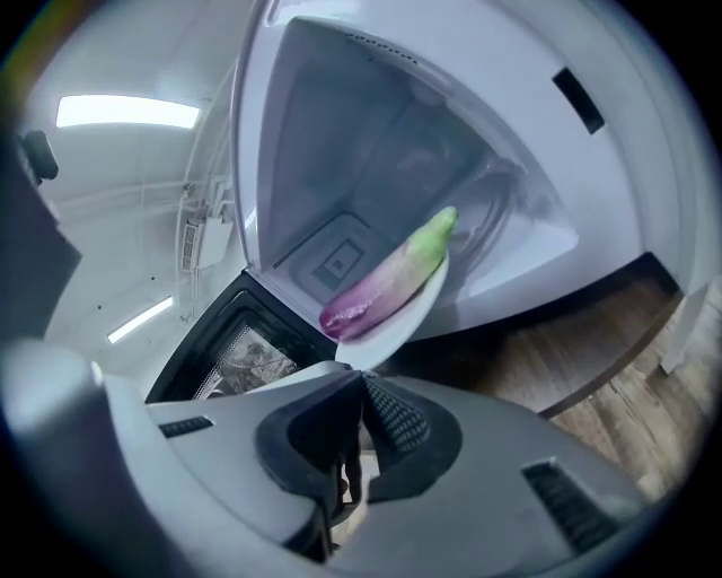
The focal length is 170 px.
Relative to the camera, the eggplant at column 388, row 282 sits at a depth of 0.132 meters.
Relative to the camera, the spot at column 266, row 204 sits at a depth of 0.145 meters.
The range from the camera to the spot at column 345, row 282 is 0.339 meters.
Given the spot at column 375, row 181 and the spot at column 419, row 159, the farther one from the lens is the spot at column 375, row 181.
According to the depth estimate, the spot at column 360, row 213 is 0.385 meters from the camera.
